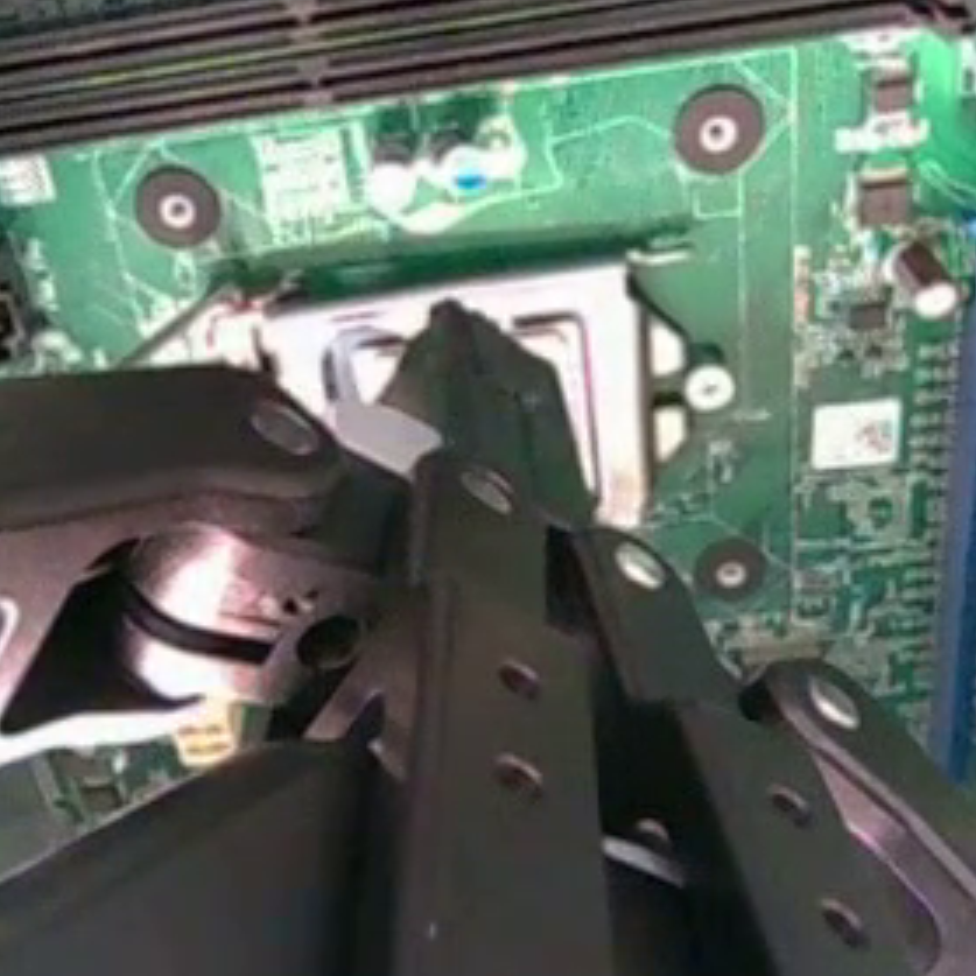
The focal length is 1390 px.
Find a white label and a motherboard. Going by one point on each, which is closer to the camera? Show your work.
White label: at (851, 435), depth ~ 21.3 cm
Motherboard: at (736, 26), depth ~ 17.4 cm
Comparison: 17.4 < 21.3
Closer to the camera: motherboard
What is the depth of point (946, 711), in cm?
23.3
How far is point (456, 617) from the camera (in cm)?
9.9
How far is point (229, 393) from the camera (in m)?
0.118
